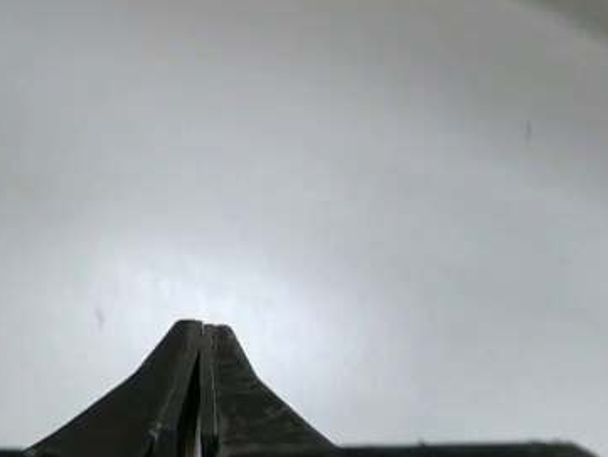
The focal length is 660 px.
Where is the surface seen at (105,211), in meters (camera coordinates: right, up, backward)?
(-0.108, 0.009, -0.351)

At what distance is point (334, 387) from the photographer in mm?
391

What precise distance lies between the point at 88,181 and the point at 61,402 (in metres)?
0.118

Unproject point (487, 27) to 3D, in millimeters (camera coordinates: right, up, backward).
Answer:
(133, 146, -509)

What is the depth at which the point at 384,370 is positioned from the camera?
16.09 inches

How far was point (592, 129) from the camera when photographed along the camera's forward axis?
0.535 meters

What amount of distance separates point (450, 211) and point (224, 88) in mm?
173

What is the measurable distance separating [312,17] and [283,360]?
8.74 inches

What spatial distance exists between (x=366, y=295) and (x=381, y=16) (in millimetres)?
194

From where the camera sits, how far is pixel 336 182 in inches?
16.59

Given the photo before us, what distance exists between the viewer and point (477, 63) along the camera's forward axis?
0.497 meters

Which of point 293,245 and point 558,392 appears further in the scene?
point 558,392

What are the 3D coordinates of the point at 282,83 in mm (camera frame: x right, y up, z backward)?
(-15, 90, -419)

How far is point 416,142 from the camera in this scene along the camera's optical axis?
0.457 metres

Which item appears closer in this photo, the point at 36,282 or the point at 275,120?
the point at 36,282

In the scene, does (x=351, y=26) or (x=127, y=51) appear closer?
(x=127, y=51)

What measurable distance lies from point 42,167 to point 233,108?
0.392 feet

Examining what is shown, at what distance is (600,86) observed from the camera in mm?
550

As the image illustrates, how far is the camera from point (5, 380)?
0.309m

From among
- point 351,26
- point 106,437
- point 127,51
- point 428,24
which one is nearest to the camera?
point 106,437

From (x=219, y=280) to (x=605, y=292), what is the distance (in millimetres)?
299

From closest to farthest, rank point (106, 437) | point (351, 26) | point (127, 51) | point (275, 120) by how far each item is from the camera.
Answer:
point (106, 437)
point (127, 51)
point (275, 120)
point (351, 26)

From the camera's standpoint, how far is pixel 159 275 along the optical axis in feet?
1.171
